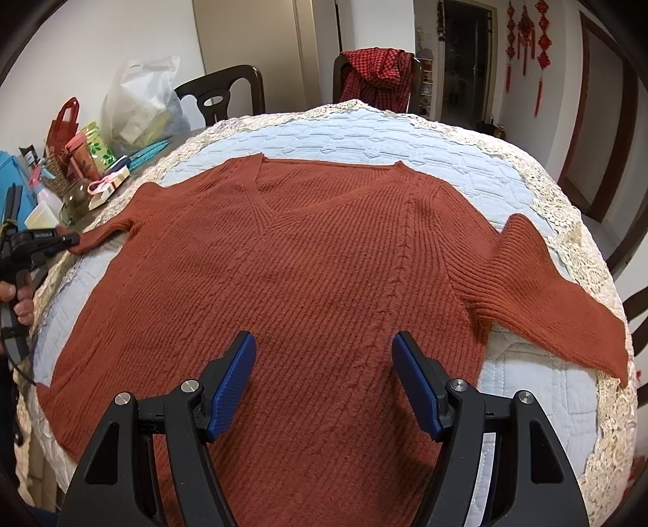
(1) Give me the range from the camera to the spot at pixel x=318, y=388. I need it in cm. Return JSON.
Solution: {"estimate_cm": 12.0}
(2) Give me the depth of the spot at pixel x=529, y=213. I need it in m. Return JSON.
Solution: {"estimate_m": 0.206}
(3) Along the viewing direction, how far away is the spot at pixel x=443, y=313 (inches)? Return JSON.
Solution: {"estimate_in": 5.4}
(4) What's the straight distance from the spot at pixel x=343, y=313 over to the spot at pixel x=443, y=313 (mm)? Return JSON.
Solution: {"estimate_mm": 62}
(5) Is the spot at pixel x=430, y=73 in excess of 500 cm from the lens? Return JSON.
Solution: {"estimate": false}
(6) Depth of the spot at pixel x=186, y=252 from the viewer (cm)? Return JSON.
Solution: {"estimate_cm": 19.9}
